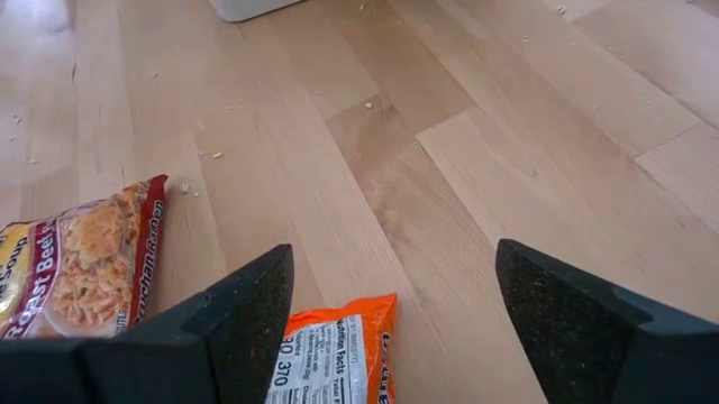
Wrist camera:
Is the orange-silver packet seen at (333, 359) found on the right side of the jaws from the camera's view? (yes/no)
no
